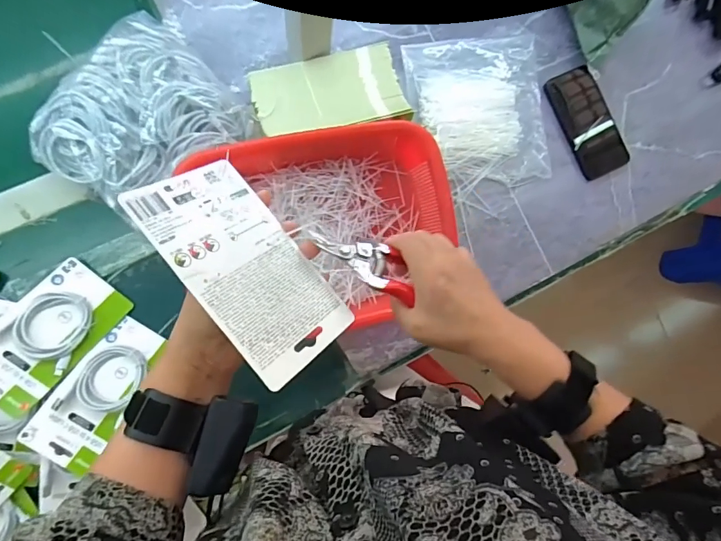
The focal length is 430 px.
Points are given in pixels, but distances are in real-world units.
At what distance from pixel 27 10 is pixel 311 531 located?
107.3cm

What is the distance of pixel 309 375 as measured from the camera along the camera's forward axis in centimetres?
60.7

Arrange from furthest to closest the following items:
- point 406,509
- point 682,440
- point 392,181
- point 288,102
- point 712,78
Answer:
point 712,78, point 392,181, point 288,102, point 682,440, point 406,509

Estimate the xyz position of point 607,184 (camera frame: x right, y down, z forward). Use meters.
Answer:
(0.395, -0.138, 0.663)

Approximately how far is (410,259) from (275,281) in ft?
0.381

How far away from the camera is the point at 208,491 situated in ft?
1.003

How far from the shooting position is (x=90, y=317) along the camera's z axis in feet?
1.859

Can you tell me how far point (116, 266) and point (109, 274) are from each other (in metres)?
0.013

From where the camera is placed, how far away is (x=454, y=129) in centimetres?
62.2

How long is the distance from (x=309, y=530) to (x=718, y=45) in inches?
37.35

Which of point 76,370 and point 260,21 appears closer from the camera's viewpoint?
point 76,370

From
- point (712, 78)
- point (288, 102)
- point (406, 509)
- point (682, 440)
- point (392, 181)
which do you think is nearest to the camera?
point (406, 509)

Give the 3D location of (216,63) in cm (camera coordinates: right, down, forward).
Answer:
(-20.3, -29.4, 61.3)

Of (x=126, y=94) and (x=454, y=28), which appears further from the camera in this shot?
(x=454, y=28)

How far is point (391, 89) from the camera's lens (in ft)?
1.751

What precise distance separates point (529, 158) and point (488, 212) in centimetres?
10.2

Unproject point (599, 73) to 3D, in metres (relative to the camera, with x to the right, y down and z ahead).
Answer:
(0.376, -0.310, 0.652)

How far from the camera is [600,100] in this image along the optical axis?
2.200 ft

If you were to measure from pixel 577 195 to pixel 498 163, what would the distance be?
0.143 metres

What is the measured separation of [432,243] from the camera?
389 millimetres

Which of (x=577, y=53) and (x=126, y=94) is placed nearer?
(x=126, y=94)

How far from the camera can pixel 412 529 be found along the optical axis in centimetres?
20.7

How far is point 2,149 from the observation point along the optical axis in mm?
927
